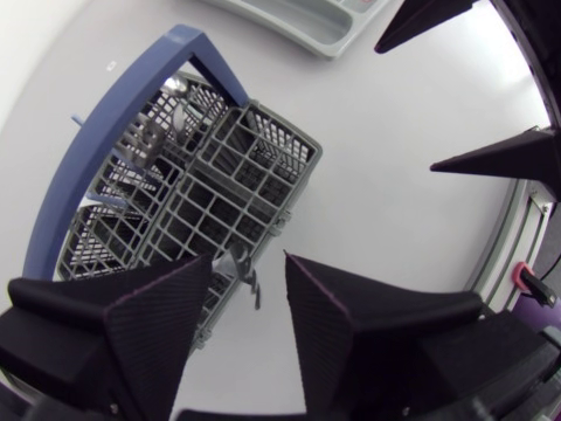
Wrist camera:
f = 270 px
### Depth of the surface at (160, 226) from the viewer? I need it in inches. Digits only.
6.9

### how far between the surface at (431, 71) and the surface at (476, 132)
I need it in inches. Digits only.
4.1

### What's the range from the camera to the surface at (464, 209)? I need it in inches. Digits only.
11.0

